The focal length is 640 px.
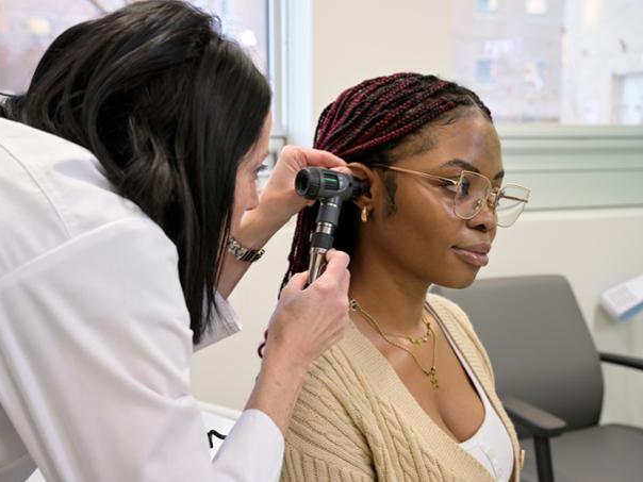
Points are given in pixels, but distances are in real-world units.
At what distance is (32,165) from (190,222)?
7.0 inches

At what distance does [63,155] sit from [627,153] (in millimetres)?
2423

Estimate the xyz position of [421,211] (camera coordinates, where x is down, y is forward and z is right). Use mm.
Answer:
(-48, 1038, 160)

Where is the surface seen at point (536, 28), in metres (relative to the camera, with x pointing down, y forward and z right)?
(-0.79, 2.41, 0.80)

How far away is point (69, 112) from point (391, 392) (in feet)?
2.05

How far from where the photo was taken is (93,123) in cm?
72

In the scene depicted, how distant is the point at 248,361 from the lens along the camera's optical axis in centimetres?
181

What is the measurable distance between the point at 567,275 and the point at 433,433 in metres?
1.49

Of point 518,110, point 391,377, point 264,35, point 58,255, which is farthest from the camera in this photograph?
point 518,110

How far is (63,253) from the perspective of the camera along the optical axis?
0.60 meters

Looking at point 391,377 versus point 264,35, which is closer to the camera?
point 391,377

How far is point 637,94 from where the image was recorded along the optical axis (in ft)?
8.67

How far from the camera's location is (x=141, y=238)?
64cm

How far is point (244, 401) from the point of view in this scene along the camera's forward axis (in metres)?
1.82

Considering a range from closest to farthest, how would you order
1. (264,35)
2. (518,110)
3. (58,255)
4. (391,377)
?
(58,255)
(391,377)
(264,35)
(518,110)

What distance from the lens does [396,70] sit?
186 centimetres

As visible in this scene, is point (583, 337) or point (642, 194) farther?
point (642, 194)

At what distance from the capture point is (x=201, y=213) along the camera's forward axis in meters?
0.76

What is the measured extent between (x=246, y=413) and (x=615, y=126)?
223 centimetres

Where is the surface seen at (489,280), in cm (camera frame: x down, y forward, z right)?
(12, 202, 52)

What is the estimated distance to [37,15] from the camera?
165 centimetres

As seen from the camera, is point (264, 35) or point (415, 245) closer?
point (415, 245)

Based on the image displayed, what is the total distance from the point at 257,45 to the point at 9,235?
1.44m
